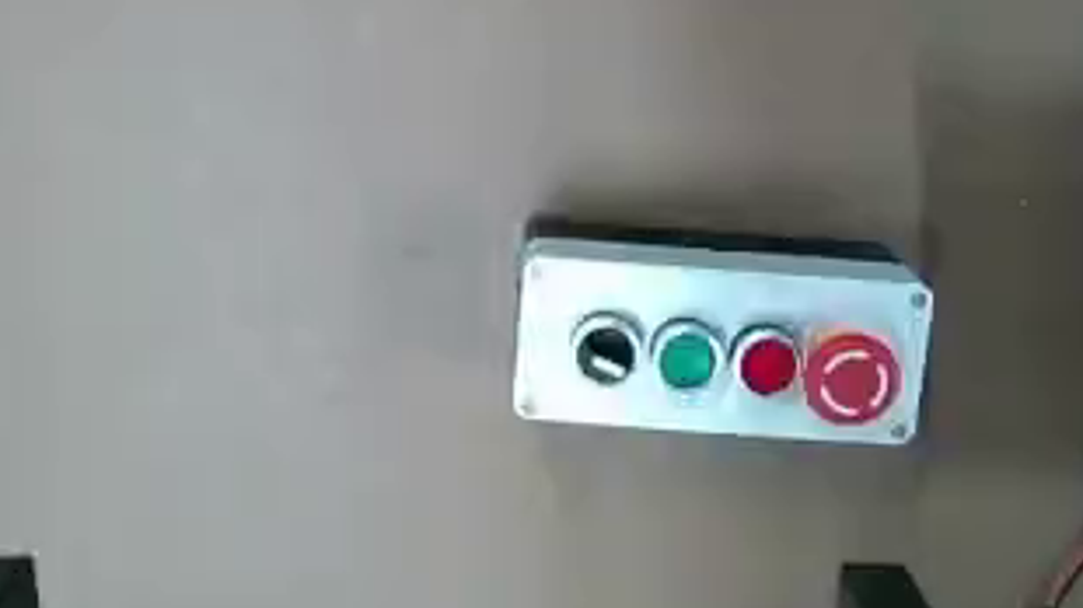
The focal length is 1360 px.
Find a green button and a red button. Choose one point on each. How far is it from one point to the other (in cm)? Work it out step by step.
Green button: pixel (689, 354), depth: about 55.3 cm
Red button: pixel (850, 368), depth: about 54.6 cm
Gap in the image plane: about 6.4 cm
Depth gap = 55.3 - 54.6 = 0.7 cm
Total distance = sqrt(gap in the image plane^2 + depth gap^2) = sqrt(6.4^2 + 0.7^2) = 6.4 cm
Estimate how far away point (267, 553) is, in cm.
64.9
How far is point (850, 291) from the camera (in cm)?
56.0
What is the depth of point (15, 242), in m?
0.621
